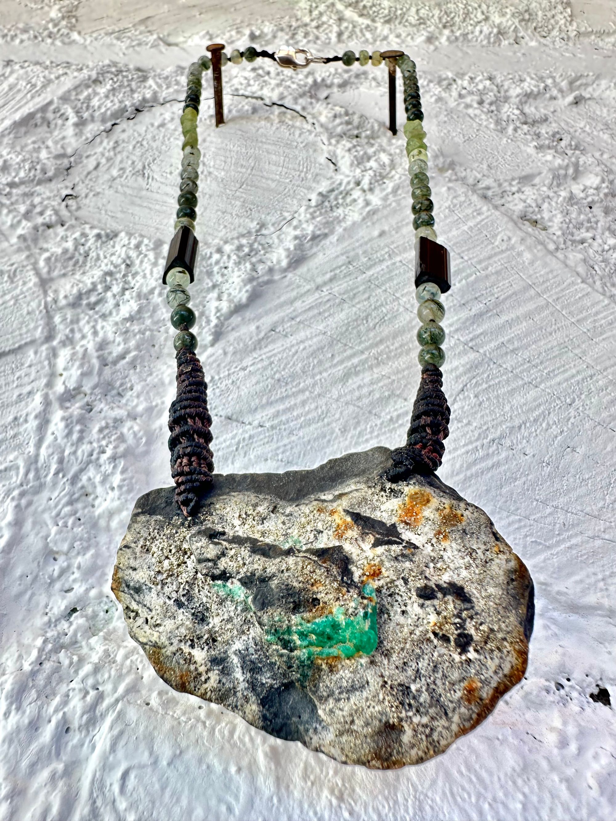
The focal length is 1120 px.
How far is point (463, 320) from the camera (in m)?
0.427
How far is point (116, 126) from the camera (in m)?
0.480
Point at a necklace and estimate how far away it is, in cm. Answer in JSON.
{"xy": [324, 536], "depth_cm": 33.5}
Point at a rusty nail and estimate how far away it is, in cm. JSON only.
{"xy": [217, 81], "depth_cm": 47.4}
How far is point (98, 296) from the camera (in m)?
0.424
